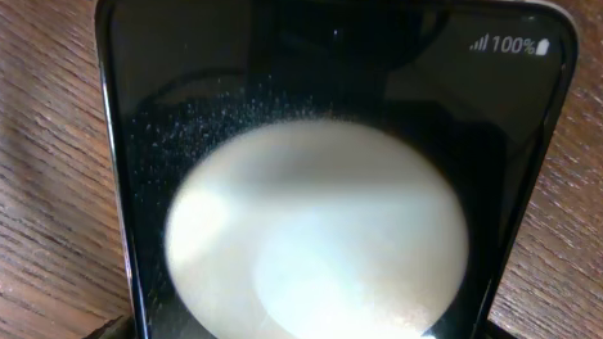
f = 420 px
Input: Compute the depth of the spot at pixel (76, 66) in camera coordinates.
(A) 8 cm
(B) 16 cm
(C) 3 cm
Output: (A)
Input: How long would a straight line from the spot at pixel (484, 171) to the phone at (325, 165) be? A rough figure will do.
Output: 3 cm.
Input: How far does the camera sit from the spot at pixel (457, 157)?
(A) 7 cm
(B) 4 cm
(C) 2 cm
Output: (A)
Input: Looking at this photo, what's the depth of the spot at pixel (8, 22)?
(A) 14 cm
(B) 26 cm
(C) 7 cm
Output: (C)
Input: How far off is the phone at (325, 165) from whoever took this picture?
(A) 1 cm
(B) 7 cm
(C) 2 cm
(D) 3 cm
Output: (B)
Input: camera to the spot at pixel (484, 171) distance pls
(A) 28 cm
(B) 54 cm
(C) 14 cm
(D) 7 cm
Output: (D)
